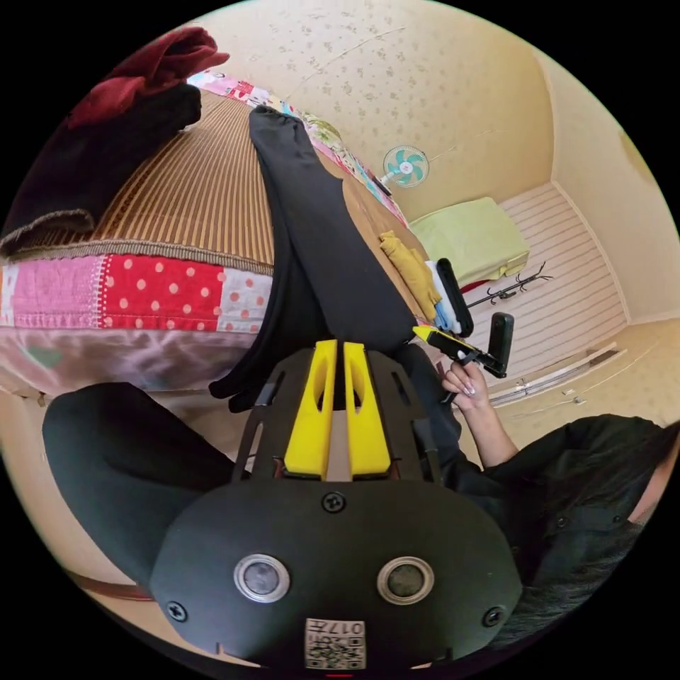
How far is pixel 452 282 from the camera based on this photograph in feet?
2.520

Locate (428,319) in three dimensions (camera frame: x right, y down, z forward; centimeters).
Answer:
(30.6, -10.0, 68.5)

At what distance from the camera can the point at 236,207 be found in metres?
0.203

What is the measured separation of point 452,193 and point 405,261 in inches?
84.67

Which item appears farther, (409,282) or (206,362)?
(409,282)

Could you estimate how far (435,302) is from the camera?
0.763m

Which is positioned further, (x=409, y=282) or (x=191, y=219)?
(x=409, y=282)

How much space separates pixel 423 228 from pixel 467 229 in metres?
0.545

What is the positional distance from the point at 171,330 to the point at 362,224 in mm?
605

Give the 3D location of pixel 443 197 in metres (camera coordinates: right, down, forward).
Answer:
(1.177, -1.758, 1.788)

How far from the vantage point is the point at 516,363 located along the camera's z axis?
75.32 inches

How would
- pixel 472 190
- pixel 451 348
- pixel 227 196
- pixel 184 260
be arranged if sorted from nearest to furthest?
pixel 184 260 < pixel 227 196 < pixel 451 348 < pixel 472 190

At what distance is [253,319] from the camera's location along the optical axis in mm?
208

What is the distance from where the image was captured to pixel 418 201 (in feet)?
6.016

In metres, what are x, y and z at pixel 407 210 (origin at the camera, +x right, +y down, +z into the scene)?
(0.747, -1.605, 1.946)

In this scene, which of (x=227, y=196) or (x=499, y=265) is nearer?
(x=227, y=196)

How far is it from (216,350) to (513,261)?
277.1 cm

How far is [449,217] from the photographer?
1.937 meters

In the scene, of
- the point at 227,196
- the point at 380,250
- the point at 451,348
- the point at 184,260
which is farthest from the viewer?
the point at 380,250

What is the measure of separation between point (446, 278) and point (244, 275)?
0.839m

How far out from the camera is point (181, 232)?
13.9 cm

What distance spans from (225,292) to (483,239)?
104.68 inches

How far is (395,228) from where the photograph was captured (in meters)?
0.947
